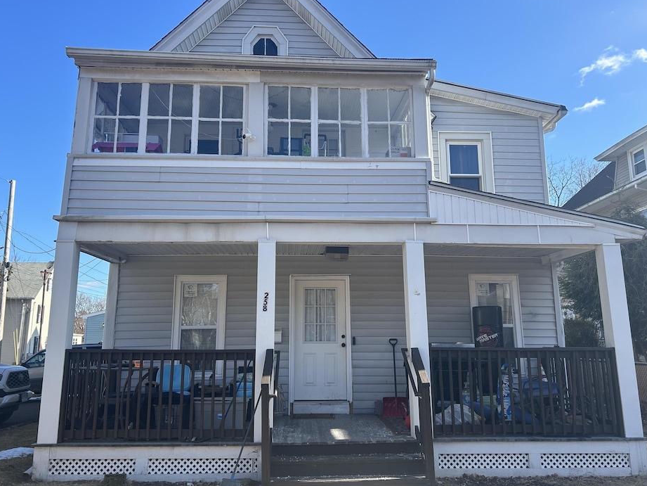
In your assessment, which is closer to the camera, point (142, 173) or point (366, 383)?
point (142, 173)

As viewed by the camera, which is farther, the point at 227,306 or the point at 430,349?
the point at 227,306

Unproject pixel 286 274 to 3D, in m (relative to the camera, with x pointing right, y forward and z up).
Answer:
(-0.64, 7.91, -0.54)

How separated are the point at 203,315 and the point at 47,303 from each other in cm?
2467

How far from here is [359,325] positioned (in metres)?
7.87

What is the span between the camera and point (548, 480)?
544 centimetres

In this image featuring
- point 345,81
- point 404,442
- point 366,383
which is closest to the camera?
point 404,442

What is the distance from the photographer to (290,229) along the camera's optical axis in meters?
6.03

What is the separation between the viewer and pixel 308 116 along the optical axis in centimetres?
677

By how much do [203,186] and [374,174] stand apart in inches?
89.9

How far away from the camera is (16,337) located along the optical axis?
70.1 feet

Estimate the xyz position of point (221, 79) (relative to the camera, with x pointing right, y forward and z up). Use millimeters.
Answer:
(-1401, 6334, 2251)

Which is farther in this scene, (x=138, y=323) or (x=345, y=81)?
(x=138, y=323)

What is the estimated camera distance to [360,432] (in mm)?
6083

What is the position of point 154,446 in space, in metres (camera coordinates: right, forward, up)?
(-1.97, 5.37, -2.36)

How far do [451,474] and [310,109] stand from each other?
5050 millimetres

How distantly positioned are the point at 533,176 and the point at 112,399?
7934 millimetres

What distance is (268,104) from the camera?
6469mm

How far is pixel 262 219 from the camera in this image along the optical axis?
5969mm

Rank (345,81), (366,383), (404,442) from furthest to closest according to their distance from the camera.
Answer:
(366,383) → (345,81) → (404,442)

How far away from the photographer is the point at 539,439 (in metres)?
5.64

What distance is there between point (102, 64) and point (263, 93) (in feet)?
7.17

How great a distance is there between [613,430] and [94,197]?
7163 mm
